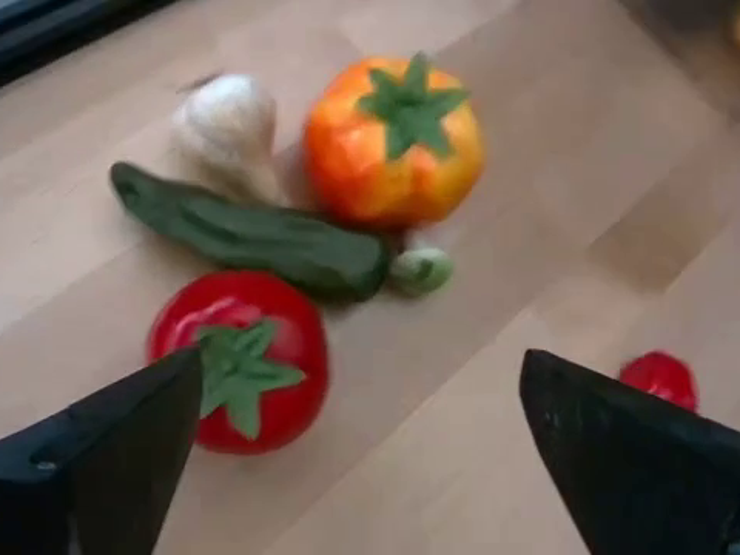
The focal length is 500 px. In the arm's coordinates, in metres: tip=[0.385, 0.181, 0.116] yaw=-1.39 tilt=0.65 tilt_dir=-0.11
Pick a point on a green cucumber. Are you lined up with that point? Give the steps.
Green cucumber: pixel (245, 233)
Where the gripper would land if lowered straight down: (293, 389)
Gap right in the image ≈ -0.016 m
Gap up in the image ≈ 0.064 m
Image right, in the arm's axes = (cos(yaw), sin(yaw)) = (cos(-1.39), sin(-1.39)) = (0.180, -0.984)
Image up, in the arm's axes = (-sin(yaw), cos(yaw)) = (0.984, 0.180)
Move = gap right · image right + gap up · image up = -0.016 · (0.180, -0.984) + 0.064 · (0.984, 0.180) = (0.060, 0.027) m
Target = tip + move = (0.385, 0.181) + (0.060, 0.027) = (0.445, 0.208) m
Distance to move = √(0.060² + 0.027²) = 0.066 m
Lined up (within 0.02 m)? 0.066 ≥ 0.02, so no
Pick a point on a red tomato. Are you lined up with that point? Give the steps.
Red tomato: pixel (238, 358)
Where the gripper would land if lowered straight down: (293, 389)
Gap right in the image ≈ -0.020 m
Gap up in the image ≈ 0.010 m
Image right, in the arm's axes = (cos(yaw), sin(yaw)) = (cos(-1.39), sin(-1.39)) = (0.180, -0.984)
Image up, in the arm's axes = (-sin(yaw), cos(yaw)) = (0.984, 0.180)
Move = gap right · image right + gap up · image up = -0.020 · (0.180, -0.984) + 0.010 · (0.984, 0.180) = (0.006, 0.021) m
Target = tip + move = (0.385, 0.181) + (0.006, 0.021) = (0.391, 0.202) m
Distance to move = √(0.006² + 0.021²) = 0.022 m
Lined up (within 0.02 m)? 0.022 ≥ 0.02, so no
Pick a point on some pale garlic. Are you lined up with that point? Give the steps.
Pale garlic: pixel (225, 125)
Where the gripper would land if lowered straight down: (293, 389)
Gap right in the image ≈ -0.027 m
Gap up in the image ≈ 0.108 m
Image right, in the arm's axes = (cos(yaw), sin(yaw)) = (cos(-1.39), sin(-1.39)) = (0.180, -0.984)
Image up, in the arm's axes = (-sin(yaw), cos(yaw)) = (0.984, 0.180)
Move = gap right · image right + gap up · image up = -0.027 · (0.180, -0.984) + 0.108 · (0.984, 0.180) = (0.101, 0.046) m
Target = tip + move = (0.385, 0.181) + (0.101, 0.046) = (0.486, 0.227) m
Distance to move = √(0.101² + 0.046²) = 0.111 m
Lined up (within 0.02 m)? 0.111 ≥ 0.02, so no
